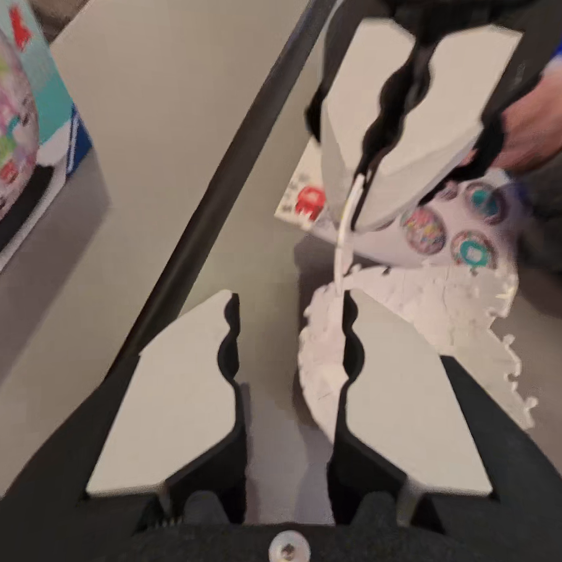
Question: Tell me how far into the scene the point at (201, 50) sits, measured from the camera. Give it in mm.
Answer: I'd estimate 321 mm.

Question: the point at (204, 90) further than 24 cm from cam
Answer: Yes

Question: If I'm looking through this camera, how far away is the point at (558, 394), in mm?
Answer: Its depth is about 256 mm.

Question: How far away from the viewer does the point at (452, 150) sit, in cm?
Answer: That's 12.4 cm.

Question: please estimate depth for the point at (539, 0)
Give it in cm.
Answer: The point at (539, 0) sits about 13.8 cm away.

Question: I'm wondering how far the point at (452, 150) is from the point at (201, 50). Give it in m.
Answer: My estimate is 0.279 m.

